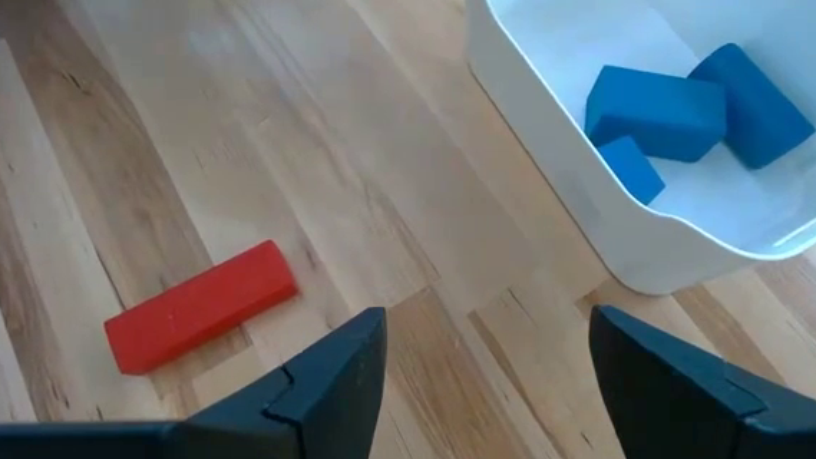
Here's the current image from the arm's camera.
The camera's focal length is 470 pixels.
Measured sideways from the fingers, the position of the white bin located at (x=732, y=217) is 137 mm to the right.
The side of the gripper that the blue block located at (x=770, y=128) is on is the right.
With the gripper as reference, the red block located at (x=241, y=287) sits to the left.
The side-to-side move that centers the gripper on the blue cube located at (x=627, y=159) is 72 mm to the right.
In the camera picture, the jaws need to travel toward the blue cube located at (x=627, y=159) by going up.
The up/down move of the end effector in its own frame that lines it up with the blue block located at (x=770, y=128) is 29 mm up.
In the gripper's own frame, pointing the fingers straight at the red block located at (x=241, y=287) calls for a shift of 102 mm to the left and 33 mm down.
